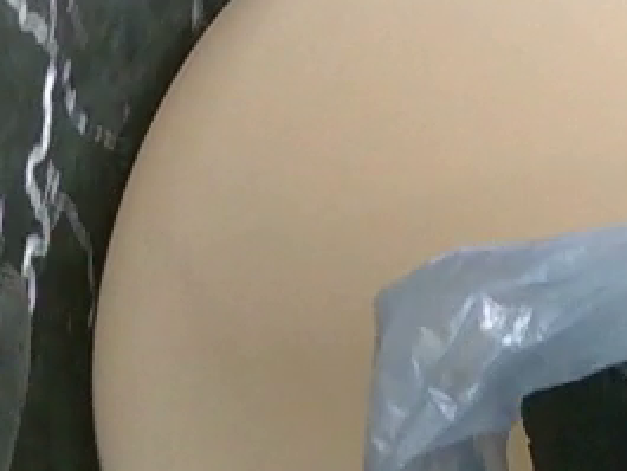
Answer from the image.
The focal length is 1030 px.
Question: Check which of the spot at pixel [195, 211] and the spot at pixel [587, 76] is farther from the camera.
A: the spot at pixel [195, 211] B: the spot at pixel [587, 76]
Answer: A

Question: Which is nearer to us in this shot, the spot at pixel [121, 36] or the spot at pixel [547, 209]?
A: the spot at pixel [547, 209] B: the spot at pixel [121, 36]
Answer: A

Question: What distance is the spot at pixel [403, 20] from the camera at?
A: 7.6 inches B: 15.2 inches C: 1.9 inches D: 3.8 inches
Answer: A

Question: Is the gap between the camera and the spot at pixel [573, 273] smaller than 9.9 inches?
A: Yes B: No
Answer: A

